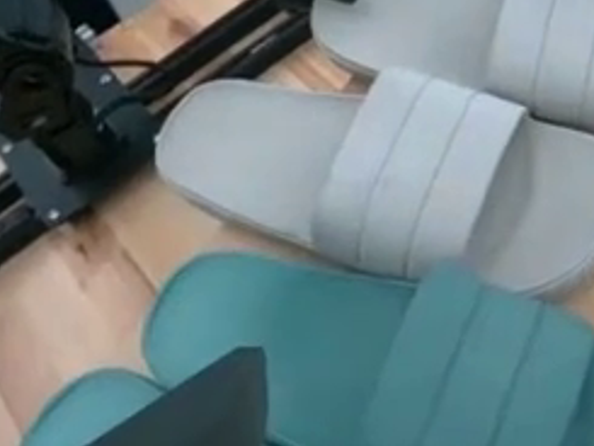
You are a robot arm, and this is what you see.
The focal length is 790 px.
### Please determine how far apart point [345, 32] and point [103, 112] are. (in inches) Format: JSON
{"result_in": 12.4}

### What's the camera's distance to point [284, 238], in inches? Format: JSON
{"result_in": 16.0}

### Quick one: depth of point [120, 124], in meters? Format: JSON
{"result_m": 0.690}

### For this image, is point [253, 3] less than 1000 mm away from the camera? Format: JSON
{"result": true}

